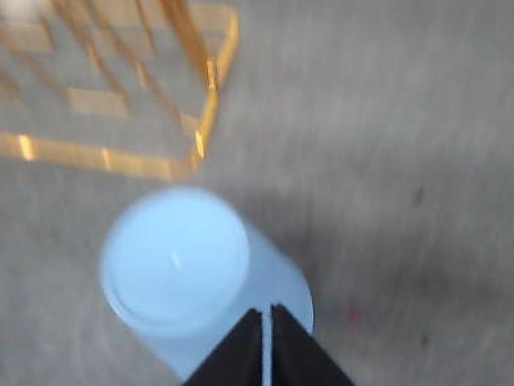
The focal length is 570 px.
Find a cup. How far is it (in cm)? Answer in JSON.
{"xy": [186, 265], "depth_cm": 21.1}
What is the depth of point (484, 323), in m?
0.287
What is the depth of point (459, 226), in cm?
31.0
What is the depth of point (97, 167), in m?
0.364
